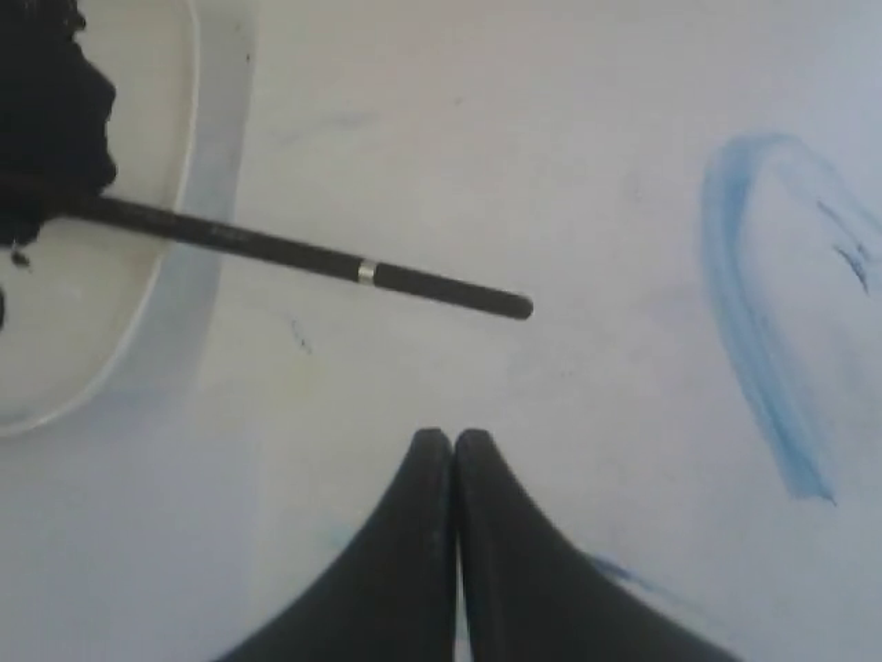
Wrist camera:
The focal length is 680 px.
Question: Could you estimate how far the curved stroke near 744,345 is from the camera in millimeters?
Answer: 260

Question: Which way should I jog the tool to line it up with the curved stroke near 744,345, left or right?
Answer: right

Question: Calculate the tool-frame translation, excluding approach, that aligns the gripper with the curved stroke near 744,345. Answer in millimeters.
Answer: right by 116; down by 33

